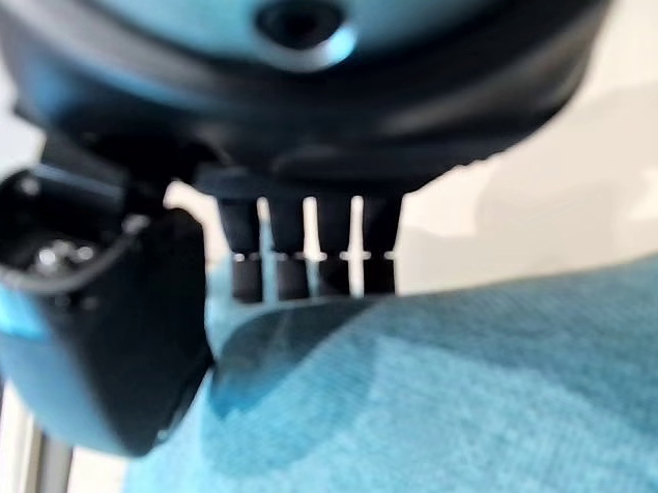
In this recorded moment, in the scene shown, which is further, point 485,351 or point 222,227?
point 222,227

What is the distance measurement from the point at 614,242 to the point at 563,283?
0.239 meters

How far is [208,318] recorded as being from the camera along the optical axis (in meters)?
0.110

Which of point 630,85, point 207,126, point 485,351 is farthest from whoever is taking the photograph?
point 630,85

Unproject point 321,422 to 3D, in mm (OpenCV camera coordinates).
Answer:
(-2, 44, 77)

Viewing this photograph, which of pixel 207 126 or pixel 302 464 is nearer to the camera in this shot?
pixel 207 126

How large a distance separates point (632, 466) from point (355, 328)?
7.2 cm

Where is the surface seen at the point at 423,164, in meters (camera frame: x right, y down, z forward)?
(0.020, -0.017, 0.067)

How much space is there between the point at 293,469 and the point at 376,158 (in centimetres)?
7.8

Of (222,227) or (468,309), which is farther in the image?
(222,227)

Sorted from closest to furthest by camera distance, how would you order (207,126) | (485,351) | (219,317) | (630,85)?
(207,126) → (485,351) → (219,317) → (630,85)

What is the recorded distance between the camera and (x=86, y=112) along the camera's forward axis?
5.1cm

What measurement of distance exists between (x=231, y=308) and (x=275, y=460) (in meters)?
0.059

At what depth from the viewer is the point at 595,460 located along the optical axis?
7.5 cm

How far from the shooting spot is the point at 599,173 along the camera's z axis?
268mm

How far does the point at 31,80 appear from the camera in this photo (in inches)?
1.84

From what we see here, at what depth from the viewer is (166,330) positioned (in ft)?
0.242

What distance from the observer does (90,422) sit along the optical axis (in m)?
0.067

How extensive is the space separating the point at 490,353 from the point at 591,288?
0.034 meters

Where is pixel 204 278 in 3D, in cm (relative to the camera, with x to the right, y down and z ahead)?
(-3.3, 0.8, 8.2)

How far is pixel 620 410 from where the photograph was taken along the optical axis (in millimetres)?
60

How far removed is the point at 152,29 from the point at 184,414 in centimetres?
9.3

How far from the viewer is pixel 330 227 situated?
0.127 m
